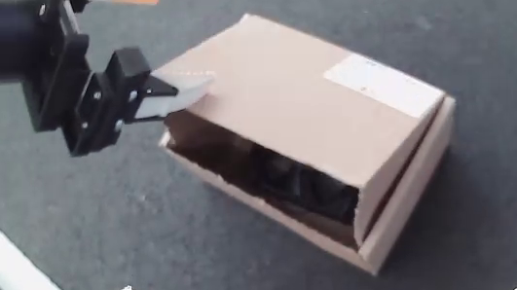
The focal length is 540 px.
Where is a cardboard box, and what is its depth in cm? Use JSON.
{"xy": [292, 93], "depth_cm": 34.0}
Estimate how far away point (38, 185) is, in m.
0.500
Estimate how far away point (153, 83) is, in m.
0.293
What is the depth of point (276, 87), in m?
0.344
